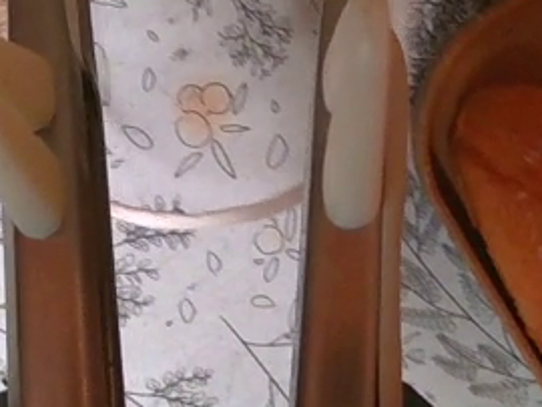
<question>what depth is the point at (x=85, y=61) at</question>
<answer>About 3.5 inches</answer>
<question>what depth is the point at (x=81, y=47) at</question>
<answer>About 3.6 inches</answer>
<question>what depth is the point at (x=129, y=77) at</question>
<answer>About 7.6 inches</answer>
